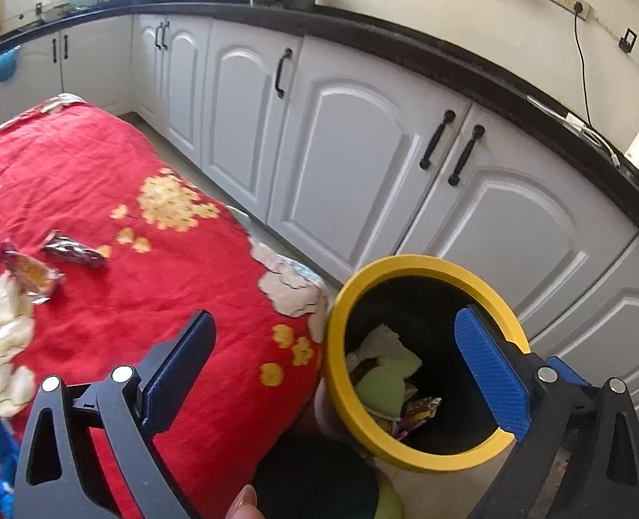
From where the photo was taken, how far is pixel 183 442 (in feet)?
0.466

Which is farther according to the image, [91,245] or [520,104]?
[520,104]

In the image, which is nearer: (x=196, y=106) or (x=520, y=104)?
(x=520, y=104)

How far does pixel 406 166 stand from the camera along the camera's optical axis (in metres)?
0.540

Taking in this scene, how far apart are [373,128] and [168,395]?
576mm

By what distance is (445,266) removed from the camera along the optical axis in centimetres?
37.4

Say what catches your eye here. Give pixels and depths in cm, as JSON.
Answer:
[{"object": "red cloth", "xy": [117, 216], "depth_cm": 23.2}, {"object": "yellow-rimmed bin", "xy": [428, 264], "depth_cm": 37.2}]

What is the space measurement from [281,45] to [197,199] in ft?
1.747

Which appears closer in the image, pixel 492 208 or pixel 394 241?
pixel 492 208

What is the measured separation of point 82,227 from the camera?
214 millimetres

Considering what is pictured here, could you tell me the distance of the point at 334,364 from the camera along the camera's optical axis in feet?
0.839

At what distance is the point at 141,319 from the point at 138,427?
0.519ft

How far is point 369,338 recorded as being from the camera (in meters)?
0.445

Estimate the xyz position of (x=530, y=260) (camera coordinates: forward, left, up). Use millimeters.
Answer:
(457, -400, -11)

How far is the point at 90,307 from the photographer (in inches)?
6.91

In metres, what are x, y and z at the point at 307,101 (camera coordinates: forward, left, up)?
(0.601, 0.029, 0.357)

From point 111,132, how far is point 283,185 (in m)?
0.530

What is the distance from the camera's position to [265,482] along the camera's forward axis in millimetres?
214
